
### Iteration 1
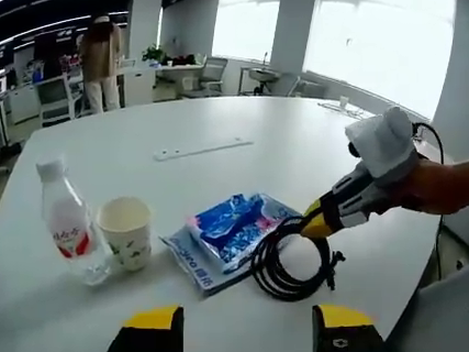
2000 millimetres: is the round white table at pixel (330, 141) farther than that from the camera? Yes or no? no
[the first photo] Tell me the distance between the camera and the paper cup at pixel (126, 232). around 237 millimetres
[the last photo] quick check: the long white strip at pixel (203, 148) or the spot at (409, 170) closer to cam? the spot at (409, 170)

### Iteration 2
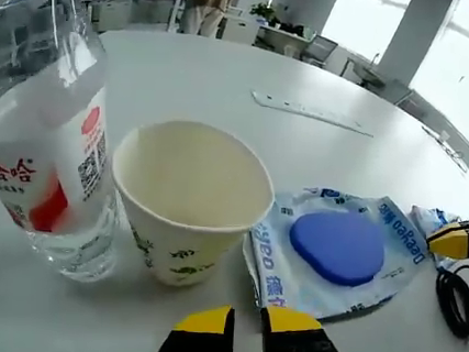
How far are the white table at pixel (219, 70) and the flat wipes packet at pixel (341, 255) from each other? around 433 millimetres
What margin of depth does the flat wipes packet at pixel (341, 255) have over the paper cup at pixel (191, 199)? around 31 millimetres
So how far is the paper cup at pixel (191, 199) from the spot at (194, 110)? around 195 millimetres
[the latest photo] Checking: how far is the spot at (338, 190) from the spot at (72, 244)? around 264 millimetres
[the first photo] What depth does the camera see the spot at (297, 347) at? around 203 millimetres
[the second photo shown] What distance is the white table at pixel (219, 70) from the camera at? around 466 millimetres
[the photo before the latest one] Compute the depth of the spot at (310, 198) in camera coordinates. around 471 millimetres
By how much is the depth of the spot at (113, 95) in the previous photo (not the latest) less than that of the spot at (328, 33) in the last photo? 1142 millimetres
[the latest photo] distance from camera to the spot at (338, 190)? around 257 millimetres
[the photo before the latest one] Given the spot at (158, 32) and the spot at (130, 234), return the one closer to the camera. the spot at (130, 234)
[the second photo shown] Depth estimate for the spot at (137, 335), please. around 102 millimetres
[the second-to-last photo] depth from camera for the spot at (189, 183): around 473 millimetres
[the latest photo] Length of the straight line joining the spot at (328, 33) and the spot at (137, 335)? around 4811 millimetres
